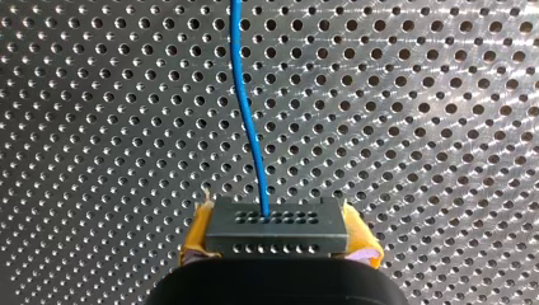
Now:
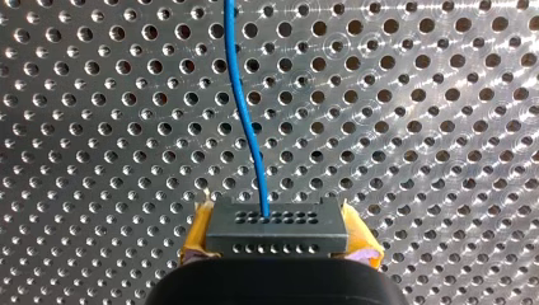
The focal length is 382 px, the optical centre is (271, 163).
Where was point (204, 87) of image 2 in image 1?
[235, 160]
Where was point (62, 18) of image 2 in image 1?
[142, 110]
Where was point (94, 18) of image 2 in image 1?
[164, 112]
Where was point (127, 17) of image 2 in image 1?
[186, 113]
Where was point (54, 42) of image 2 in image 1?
[134, 125]
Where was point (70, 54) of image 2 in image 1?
[144, 133]
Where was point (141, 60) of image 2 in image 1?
[193, 140]
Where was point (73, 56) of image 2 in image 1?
[146, 135]
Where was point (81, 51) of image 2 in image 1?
[153, 132]
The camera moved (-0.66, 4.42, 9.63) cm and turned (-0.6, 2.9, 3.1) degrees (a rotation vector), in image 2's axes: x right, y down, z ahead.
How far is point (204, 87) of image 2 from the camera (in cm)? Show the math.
Same point in image 1: (235, 160)
Lens distortion: small
Without the rotation = (235, 160) rotated by (0.6, -2.9, -3.1) degrees = (215, 158)
Shift in y = 158 - 87 = 71 px
Pixels from centre = 158 - 163 = -5 px
Depth = (focal length * move down - pixels from centre * move ahead) / shift = (382 * 4.42 - (-5) * 9.63) / 71 = (1688.44 - (-48.15)) / 71 = 1736.59 / 71 = 24.5 cm
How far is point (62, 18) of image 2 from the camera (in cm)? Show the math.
Same point in image 1: (142, 110)
Lens distortion: small
Without the rotation = (142, 110) rotated by (0.6, -2.9, -3.1) degrees = (117, 113)
Shift in y = 113 - 18 = 95 px
Pixels from centre = 113 - 163 = -50 px
Depth = (focal length * move down - pixels from centre * move ahead) / shift = (382 * 4.42 - (-50) * 9.63) / 95 = (1688.44 - (-481.5)) / 95 = 2169.94 / 95 = 22.8 cm
